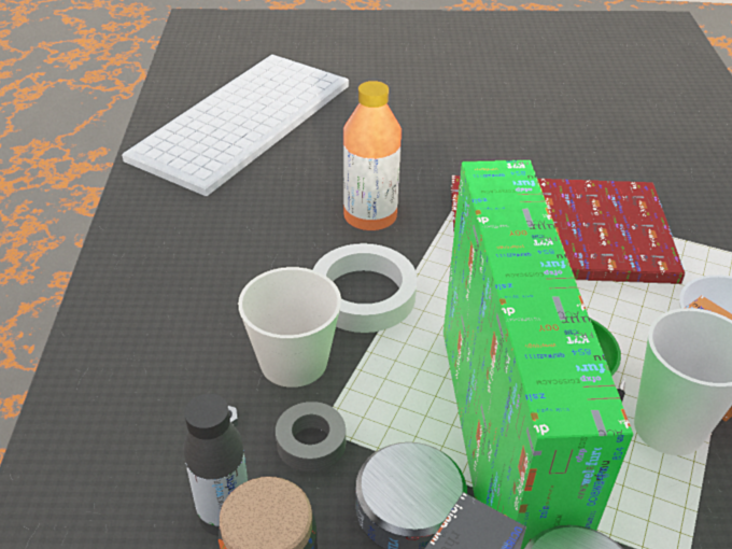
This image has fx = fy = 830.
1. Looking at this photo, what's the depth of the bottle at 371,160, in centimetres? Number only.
85.7
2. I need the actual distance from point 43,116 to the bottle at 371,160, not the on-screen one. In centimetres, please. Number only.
198.8
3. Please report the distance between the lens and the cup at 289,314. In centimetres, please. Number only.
77.6
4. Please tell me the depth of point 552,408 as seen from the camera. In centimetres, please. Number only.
48.3
